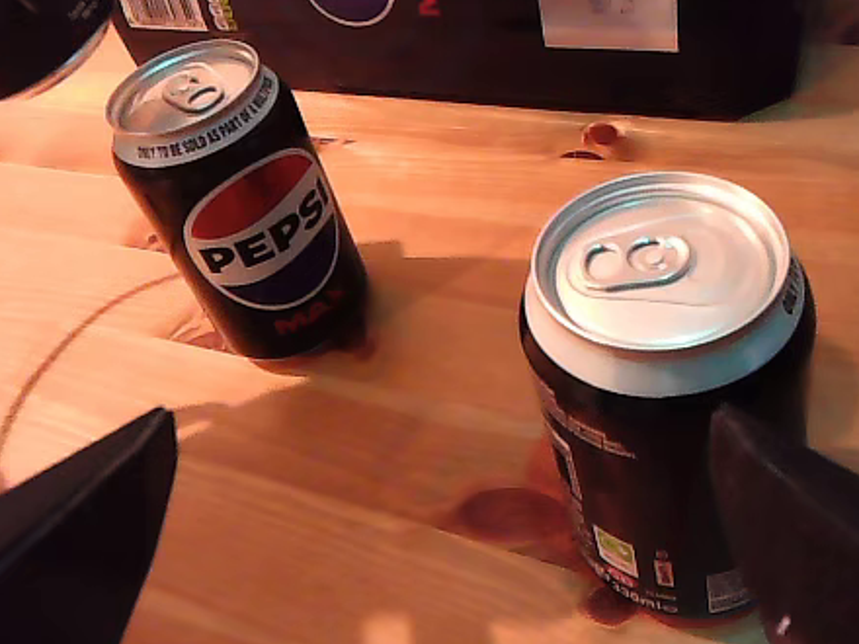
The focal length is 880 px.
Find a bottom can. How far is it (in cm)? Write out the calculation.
Position in the image: (670, 303)
Opposite edges: (537, 379), (803, 407)
Apparent span = √((803 - 537)² + (407 - 379)²) = 267 px
Real span ≈ 5.7 cm
Depth = focal length × real span / apparent span = 880 × 5.7 / 267 = 18.8 cm
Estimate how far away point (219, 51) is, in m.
0.30
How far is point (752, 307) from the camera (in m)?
0.17
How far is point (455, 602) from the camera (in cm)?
26.3
